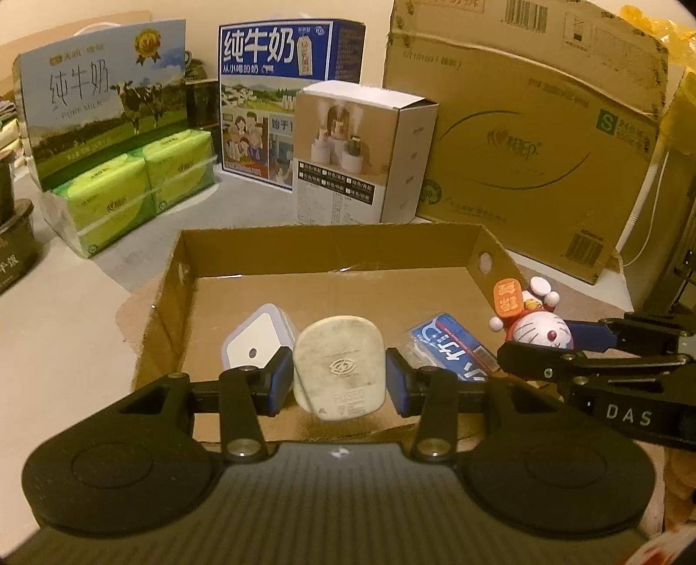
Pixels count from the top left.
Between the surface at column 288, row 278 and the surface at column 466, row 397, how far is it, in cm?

27.6 centimetres.

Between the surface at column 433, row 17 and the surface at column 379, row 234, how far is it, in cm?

30.7 centimetres.

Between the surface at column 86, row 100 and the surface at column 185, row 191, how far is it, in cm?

22.2 centimetres.

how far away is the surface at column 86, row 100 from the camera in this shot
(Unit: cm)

28.2 centimetres.

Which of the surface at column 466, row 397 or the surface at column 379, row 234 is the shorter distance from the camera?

The surface at column 466, row 397.

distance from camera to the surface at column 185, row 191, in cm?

45.6 centimetres.

